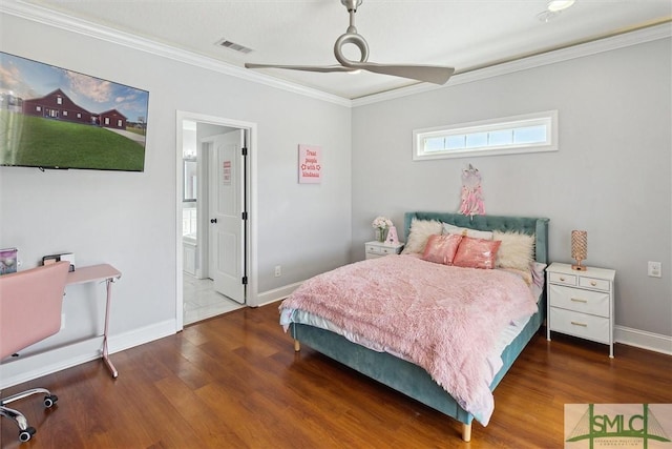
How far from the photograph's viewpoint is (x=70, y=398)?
231cm

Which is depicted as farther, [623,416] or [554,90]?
[554,90]

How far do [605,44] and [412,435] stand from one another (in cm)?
366

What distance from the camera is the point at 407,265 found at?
3400 mm

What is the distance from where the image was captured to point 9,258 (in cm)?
240

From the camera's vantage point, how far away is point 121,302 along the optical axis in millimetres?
3000

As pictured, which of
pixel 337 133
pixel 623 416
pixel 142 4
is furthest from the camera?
pixel 337 133

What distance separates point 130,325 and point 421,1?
3.62 m

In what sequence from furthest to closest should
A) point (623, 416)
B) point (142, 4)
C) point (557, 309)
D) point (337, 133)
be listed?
point (337, 133) > point (557, 309) > point (142, 4) > point (623, 416)

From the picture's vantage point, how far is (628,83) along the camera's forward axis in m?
2.97

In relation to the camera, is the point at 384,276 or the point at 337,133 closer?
the point at 384,276

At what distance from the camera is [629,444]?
74.4 inches

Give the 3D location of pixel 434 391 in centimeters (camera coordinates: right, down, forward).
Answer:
(59, 100, 201)

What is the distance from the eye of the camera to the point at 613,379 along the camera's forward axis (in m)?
2.51

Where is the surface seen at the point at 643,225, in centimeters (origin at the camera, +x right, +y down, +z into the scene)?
(271, 1, 295)

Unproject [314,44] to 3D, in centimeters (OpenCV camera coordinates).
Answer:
(-20, -168, 312)

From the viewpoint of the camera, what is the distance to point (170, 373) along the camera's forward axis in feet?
8.61

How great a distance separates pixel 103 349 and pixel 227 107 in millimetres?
2599

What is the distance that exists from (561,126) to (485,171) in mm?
823

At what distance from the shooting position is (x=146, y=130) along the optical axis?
2.96m

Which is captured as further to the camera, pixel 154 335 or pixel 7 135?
pixel 154 335

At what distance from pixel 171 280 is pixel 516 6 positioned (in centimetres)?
378

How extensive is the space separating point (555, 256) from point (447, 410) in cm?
228
